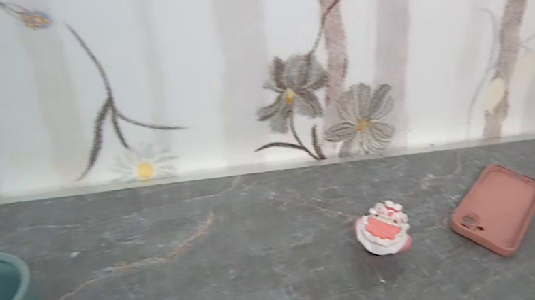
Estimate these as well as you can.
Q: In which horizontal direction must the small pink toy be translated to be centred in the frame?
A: Left.
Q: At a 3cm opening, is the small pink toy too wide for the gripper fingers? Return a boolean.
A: True
